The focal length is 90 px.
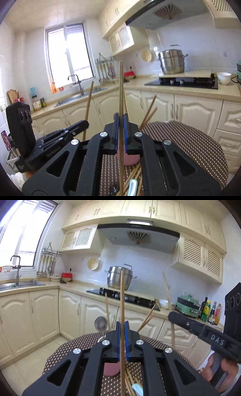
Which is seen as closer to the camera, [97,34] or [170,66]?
[170,66]

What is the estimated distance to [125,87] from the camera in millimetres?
1250

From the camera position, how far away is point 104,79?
70.56 inches

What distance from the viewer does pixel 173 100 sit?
2.172 ft

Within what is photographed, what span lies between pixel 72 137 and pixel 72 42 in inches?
78.49

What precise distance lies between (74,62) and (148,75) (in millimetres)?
1429

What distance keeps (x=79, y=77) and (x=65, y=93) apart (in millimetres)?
428

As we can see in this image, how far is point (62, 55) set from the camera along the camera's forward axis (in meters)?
1.450

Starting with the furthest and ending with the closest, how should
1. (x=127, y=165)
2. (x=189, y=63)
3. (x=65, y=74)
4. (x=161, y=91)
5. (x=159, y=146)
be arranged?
1. (x=65, y=74)
2. (x=189, y=63)
3. (x=161, y=91)
4. (x=127, y=165)
5. (x=159, y=146)

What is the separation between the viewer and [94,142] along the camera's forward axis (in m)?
0.066

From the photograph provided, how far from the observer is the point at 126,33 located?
1.217 metres

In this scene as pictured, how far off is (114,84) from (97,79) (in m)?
0.385

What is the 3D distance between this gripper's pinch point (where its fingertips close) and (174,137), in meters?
0.320

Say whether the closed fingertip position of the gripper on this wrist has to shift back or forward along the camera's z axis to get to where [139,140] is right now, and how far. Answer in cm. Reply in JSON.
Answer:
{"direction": "back", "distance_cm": 5.9}

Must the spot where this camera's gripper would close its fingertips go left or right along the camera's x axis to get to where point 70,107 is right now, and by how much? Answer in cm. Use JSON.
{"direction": "left", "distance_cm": 61.8}

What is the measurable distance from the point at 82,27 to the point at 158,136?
7.435 feet

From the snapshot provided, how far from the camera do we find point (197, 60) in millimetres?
757

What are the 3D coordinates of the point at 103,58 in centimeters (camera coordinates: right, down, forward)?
(-34.4, -70.0, 174.2)

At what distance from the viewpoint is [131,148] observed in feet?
0.208

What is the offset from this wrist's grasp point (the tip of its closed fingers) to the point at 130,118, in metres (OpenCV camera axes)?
(0.146, 0.359, 1.302)

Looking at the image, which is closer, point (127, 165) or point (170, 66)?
point (127, 165)

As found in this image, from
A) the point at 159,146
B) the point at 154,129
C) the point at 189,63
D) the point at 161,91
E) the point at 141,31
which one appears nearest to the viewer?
the point at 159,146

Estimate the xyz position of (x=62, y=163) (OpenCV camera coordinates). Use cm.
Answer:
(-4.4, 5.3, 4.4)

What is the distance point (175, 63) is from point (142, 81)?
0.583 m

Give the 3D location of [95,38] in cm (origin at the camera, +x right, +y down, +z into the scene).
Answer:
(-53.0, -112.7, 161.6)

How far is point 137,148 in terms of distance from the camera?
64 millimetres

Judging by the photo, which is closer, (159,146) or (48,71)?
(159,146)
